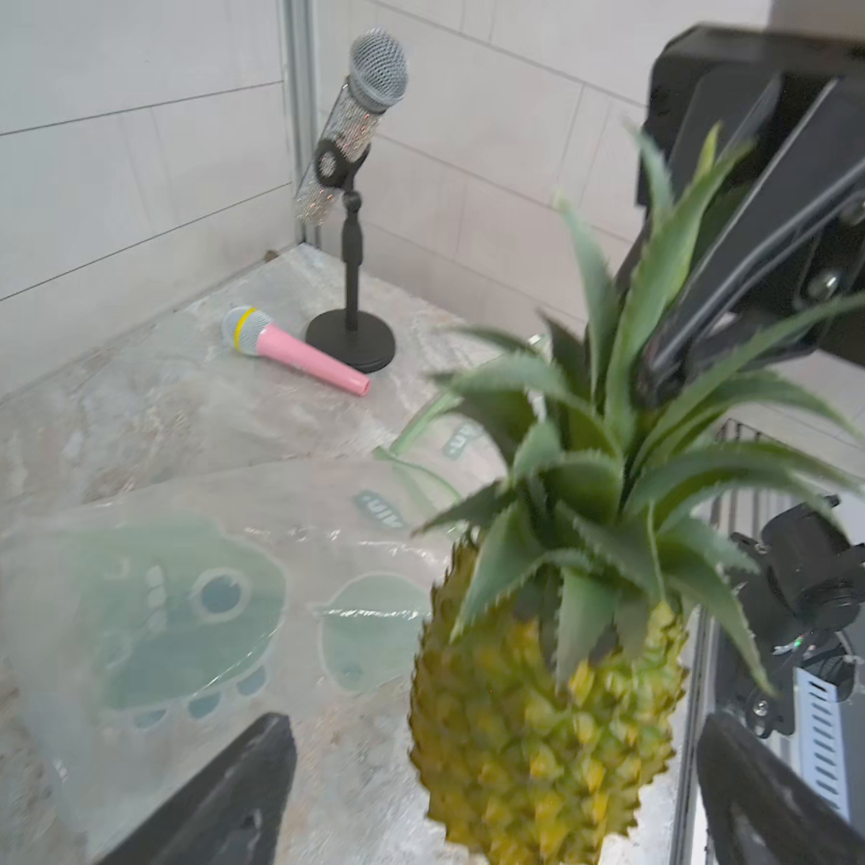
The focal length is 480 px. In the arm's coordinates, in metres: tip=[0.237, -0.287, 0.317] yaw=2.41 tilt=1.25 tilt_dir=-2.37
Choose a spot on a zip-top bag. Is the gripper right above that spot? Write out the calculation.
Zip-top bag: at (140, 592)
Where the gripper would land: (442, 822)
Offset right in the image ≈ -0.233 m
Offset up in the image ≈ 0.165 m
Image right, in the arm's axes = (cos(yaw), sin(yaw)) = (cos(2.41), sin(2.41)) = (-0.744, 0.668)
Image up, in the arm's axes = (-sin(yaw), cos(yaw)) = (-0.668, -0.744)
Move = offset right × image right + offset up × image up = -0.233 × (-0.744, 0.668) + 0.165 × (-0.668, -0.744) = (0.063, -0.278) m
Target = tip + move = (0.237, -0.287) + (0.063, -0.278) = (0.300, -0.565) m
Distance to move = √(0.063² + (-0.278)²) = 0.285 m
Lined up (within 0.02 m)? 0.285 ≥ 0.02, so no
